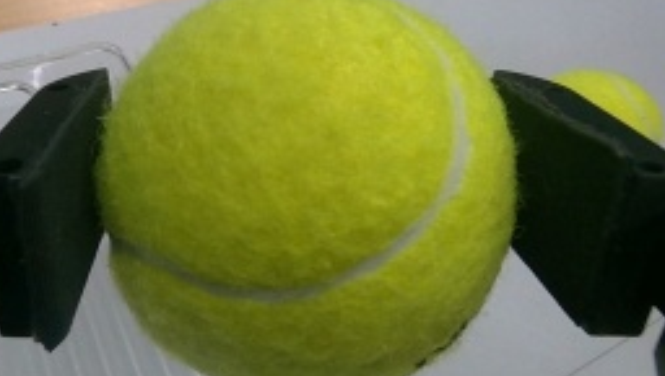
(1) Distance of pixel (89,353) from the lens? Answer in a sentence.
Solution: The distance from the camera to pixel (89,353) comes out to 0.214 m.
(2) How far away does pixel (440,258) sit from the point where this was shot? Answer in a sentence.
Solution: As far as I can tell, pixel (440,258) is 0.080 m from the camera.
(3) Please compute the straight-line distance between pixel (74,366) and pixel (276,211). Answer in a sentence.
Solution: From pixel (74,366) to pixel (276,211) it is 0.176 m.
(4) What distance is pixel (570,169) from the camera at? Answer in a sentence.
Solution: Pixel (570,169) is at a depth of 0.091 m.
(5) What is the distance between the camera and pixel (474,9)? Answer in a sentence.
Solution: As far as I can tell, pixel (474,9) is 0.412 m from the camera.
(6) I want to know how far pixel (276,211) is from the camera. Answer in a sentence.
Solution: From the viewpoint of this photo, pixel (276,211) is 0.075 m away.
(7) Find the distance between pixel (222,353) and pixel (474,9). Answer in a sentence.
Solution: From pixel (222,353) to pixel (474,9) it is 0.381 m.
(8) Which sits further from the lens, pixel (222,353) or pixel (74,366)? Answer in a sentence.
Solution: As for pixel (74,366) and pixel (222,353), the farther away is pixel (74,366).
